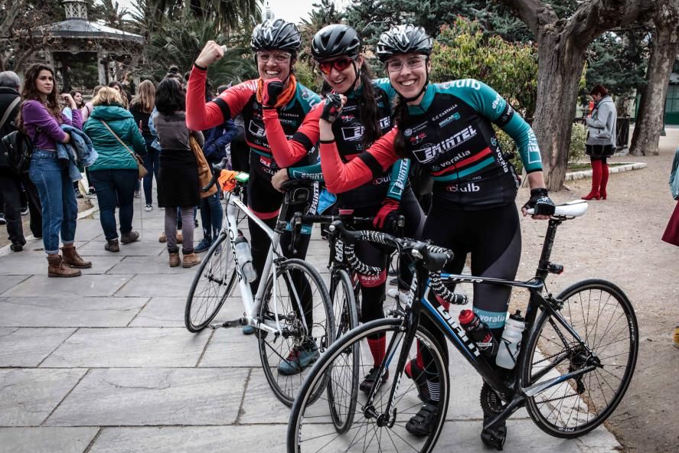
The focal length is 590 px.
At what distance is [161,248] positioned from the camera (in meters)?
7.37

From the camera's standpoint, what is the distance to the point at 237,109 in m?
3.80

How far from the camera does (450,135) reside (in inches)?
112

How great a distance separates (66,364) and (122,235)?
3.72 meters

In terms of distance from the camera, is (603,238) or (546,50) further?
(546,50)

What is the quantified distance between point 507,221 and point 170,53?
74.0ft

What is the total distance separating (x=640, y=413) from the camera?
3.31 m

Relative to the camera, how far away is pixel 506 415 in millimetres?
2838

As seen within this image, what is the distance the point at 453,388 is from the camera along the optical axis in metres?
3.64

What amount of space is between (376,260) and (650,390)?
1866 millimetres

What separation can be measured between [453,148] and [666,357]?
2.36 meters

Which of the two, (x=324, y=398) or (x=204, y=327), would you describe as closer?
(x=324, y=398)

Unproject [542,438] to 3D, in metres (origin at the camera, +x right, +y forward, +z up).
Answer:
(1.06, 3.08, -1.10)

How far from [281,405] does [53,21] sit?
27791 millimetres

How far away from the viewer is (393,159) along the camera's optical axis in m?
3.04

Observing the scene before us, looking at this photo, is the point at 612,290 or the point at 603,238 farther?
the point at 603,238

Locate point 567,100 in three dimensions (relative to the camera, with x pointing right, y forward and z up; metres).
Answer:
(4.04, 10.49, 2.23)

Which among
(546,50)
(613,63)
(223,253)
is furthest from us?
(613,63)

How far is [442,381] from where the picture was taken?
2.64m

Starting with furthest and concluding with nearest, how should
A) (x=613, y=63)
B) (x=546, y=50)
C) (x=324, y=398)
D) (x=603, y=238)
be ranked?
(x=613, y=63) > (x=546, y=50) > (x=603, y=238) > (x=324, y=398)

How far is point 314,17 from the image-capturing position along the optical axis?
20711 mm

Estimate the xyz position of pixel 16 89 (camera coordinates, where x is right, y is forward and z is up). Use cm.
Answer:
(-400, 740, 169)

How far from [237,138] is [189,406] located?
408 cm
